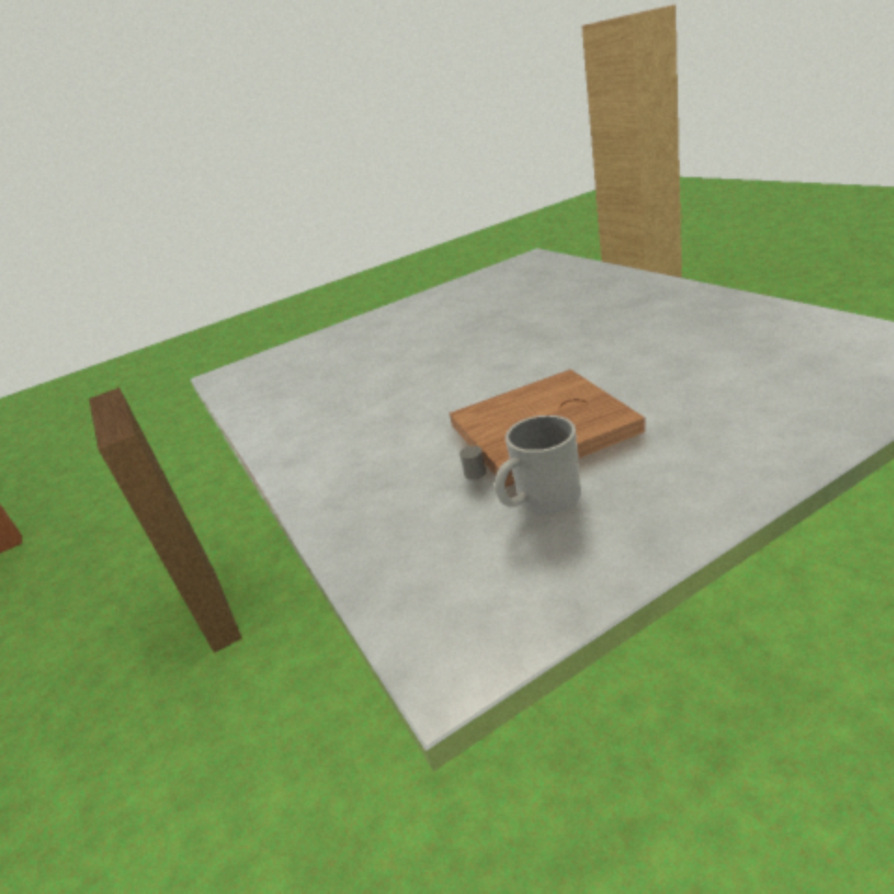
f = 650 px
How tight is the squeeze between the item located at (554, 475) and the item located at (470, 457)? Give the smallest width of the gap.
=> 5.4 cm.
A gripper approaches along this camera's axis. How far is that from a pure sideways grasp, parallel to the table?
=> 30°.
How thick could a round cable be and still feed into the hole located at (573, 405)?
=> 3.5 cm.
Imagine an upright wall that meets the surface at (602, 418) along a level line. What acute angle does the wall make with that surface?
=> 90°.
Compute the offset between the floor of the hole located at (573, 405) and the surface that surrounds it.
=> 0.3 cm.
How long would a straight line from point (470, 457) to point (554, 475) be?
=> 12.3 cm.
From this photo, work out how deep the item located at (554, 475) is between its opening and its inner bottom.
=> 7.5 cm.
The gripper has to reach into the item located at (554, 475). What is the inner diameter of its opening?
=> 6.4 cm.
